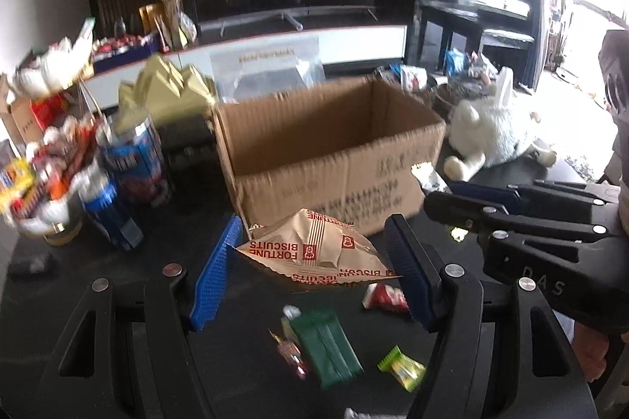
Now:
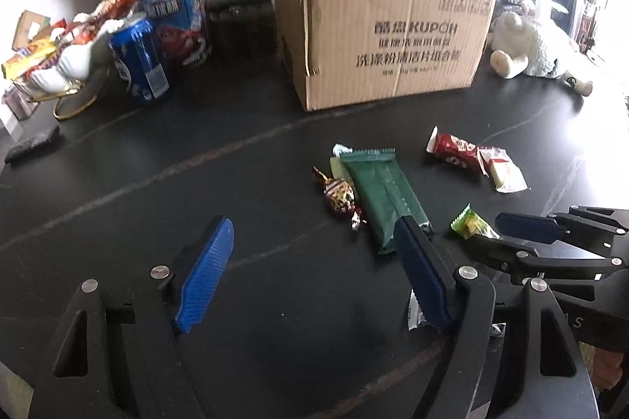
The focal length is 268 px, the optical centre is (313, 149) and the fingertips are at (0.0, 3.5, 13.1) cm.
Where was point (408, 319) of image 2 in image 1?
out of view
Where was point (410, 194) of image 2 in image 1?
[346, 346]
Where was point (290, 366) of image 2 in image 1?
out of view
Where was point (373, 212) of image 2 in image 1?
[315, 366]
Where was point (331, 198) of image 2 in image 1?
[282, 355]
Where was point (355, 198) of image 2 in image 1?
[300, 356]
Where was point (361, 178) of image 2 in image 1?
[305, 339]
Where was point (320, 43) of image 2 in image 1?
[261, 236]
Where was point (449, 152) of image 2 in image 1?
[383, 306]
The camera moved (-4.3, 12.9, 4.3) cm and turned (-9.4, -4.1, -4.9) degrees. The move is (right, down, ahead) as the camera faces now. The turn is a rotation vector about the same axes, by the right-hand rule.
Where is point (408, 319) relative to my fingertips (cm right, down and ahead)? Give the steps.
Same point in image 1: out of view, so can't triangulate
Depth by eye ≈ 13.9 cm
Right of the camera ≈ 6.2 cm
Down from the camera ≈ 10.9 cm
From the fingertips = (right, down, depth) - fingertips = (6.2, 10.9, 13.9) - (0.0, 3.5, 13.1) = (6.2, 7.4, 0.8) cm
Would closing now pinch that exact spot? no
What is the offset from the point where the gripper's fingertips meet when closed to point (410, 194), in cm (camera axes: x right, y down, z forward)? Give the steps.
Same point in image 1: (346, 346)
Lens distortion: too large to triangulate
Depth by eye ≈ 20.1 cm
Right of the camera ≈ 7.8 cm
Down from the camera ≈ 3.6 cm
From the fingertips = (right, down, depth) - fingertips = (7.8, 3.6, 20.1) - (0.0, 3.5, 13.1) = (7.8, 0.1, 7.0) cm
Would closing now pinch that exact spot? no
